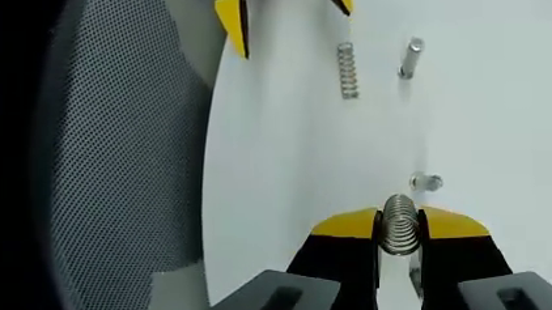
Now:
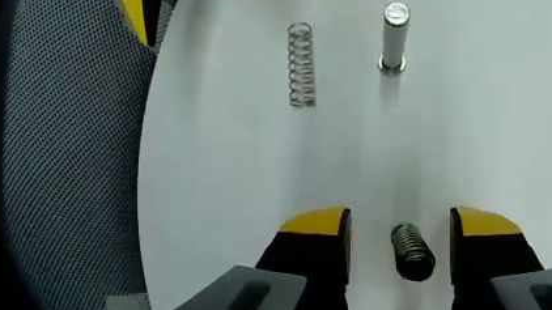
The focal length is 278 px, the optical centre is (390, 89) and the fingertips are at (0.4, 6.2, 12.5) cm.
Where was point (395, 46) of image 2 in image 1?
[412, 62]
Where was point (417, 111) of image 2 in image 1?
[427, 120]
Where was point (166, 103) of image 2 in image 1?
[232, 113]
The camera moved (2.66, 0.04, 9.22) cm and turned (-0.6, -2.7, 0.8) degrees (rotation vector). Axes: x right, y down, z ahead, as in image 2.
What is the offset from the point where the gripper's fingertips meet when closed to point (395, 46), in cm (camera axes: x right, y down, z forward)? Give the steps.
In image 1: (412, 62)
Lens distortion: small
Corrected for the turn = (412, 62) rotated by (0.6, 2.7, -0.8) degrees = (425, 59)
Disparity in x = 425 - 395 = 30 px
Pixels from centre = 425 - 390 = 35 px
Depth = (focal length × move right - pixels from centre × move ahead) / disparity = (278 × 2.66 - 35 × 9.22) / 30 = (739.48 - 322.7) / 30 = 416.78 / 30 = 13.9 cm
Right of the camera = (x - centre x) × depth / focal length = (395 - 390) × 13.9 / 278 = 0.2 cm
Down from the camera = (y - centre y) × depth / focal length = (46 - 89) × 13.9 / 278 = -2.2 cm
From the fingertips = (right, down, depth) - fingertips = (0.2, -2.2, 13.9) - (0.4, 6.2, 12.5) = (-0.2, -8.4, 1.4) cm
If I closed now, would that point be between the fingertips? no
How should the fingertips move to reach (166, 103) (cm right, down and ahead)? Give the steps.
In image 1: (232, 113)
Lens distortion: too large to triangulate
Estimated depth ≈ 16.1 cm
Right of the camera ≈ -17.0 cm
Down from the camera ≈ 1.1 cm
From the fingertips = (right, down, depth) - fingertips = (-17.0, 1.1, 16.1) - (0.4, 6.2, 12.5) = (-17.4, -5.1, 3.6) cm
If I closed now, would that point be between the fingertips? no
